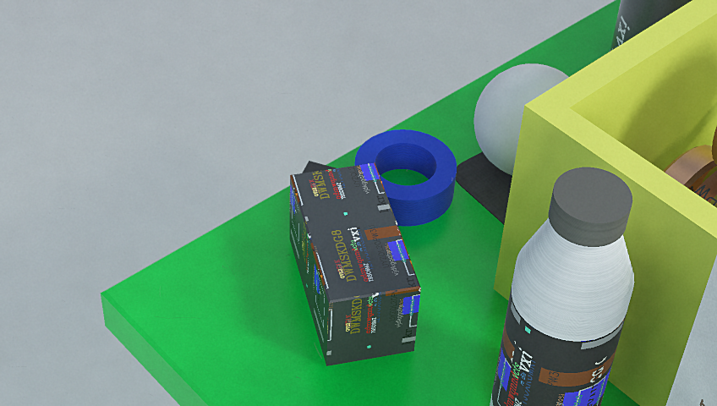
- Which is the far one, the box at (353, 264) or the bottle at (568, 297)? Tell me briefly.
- I'd go with the box.
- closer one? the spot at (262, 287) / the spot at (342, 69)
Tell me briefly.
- The spot at (262, 287).
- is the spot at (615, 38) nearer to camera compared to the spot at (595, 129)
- No
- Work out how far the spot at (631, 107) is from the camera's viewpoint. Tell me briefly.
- It's roughly 626 mm from the lens.
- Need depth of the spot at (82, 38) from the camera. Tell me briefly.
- 1741 mm, roughly.
